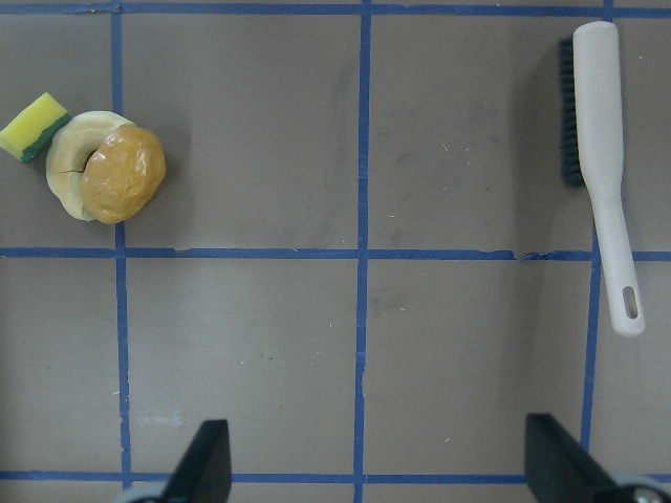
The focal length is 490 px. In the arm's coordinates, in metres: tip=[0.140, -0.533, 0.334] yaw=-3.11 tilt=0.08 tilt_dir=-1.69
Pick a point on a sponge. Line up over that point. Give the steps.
Sponge: at (28, 133)
Spot straight below the gripper: (348, 301)
Gap right in the picture ≈ -0.286 m
Gap up in the picture ≈ 0.163 m
Picture right, in the arm's axes = (cos(yaw), sin(yaw)) = (cos(-3.11), sin(-3.11)) = (-1.000, -0.032)
Picture up, in the arm's axes = (-sin(yaw), cos(yaw)) = (0.032, -1.000)
Move = gap right * picture right + gap up * picture up = -0.286 * (-1.000, -0.032) + 0.163 * (0.032, -1.000) = (0.291, -0.154) m
New position = tip + move = (0.140, -0.533) + (0.291, -0.154) = (0.431, -0.687) m
Distance to move = sqrt(0.291^2 + (-0.154)^2) = 0.329 m
Lined up before the move (within 0.02 m)? 0.329 >= 0.02, so no
